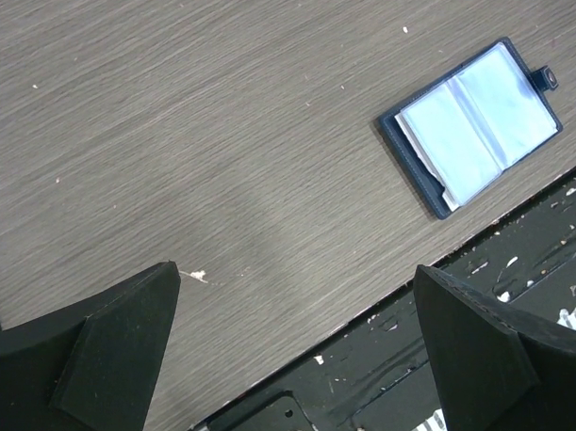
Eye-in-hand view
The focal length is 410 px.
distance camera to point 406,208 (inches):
13.8
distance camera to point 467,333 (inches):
3.9
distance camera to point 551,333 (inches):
3.1
